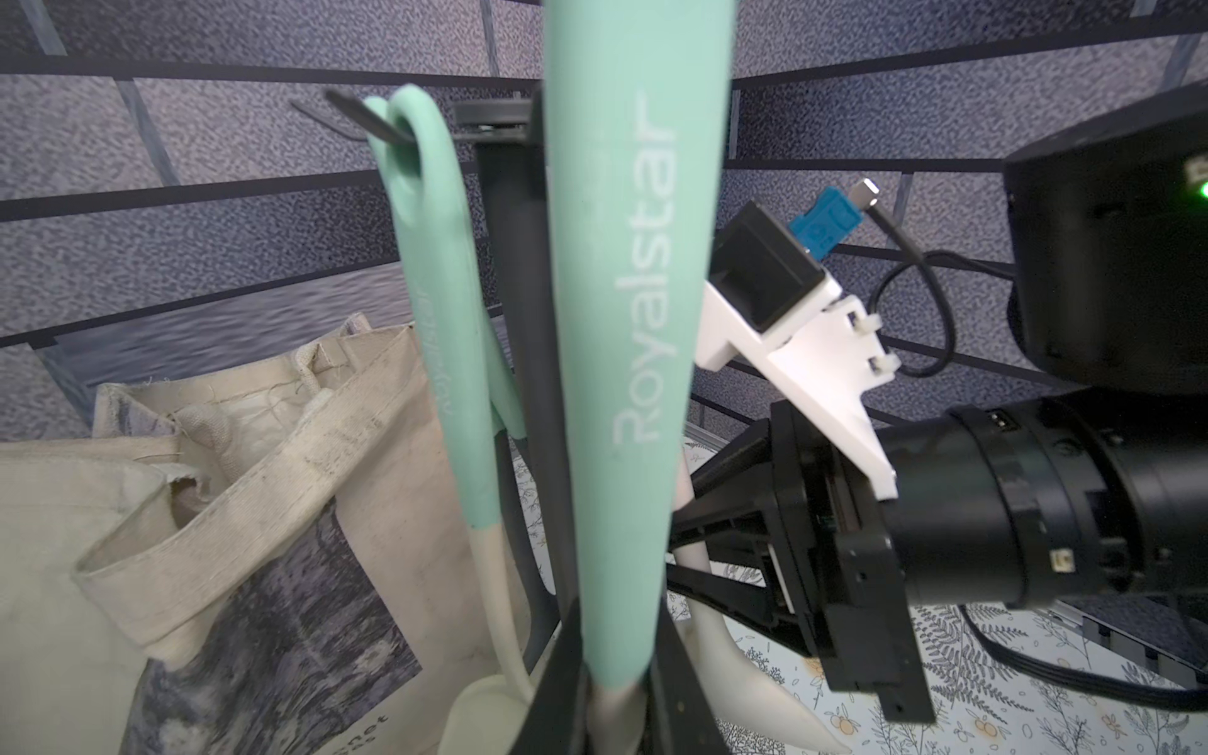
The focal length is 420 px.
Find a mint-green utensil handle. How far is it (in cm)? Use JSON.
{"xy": [421, 171], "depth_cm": 9.6}
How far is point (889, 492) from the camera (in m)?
0.126
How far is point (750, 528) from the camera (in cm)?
14.6
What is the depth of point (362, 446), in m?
0.224
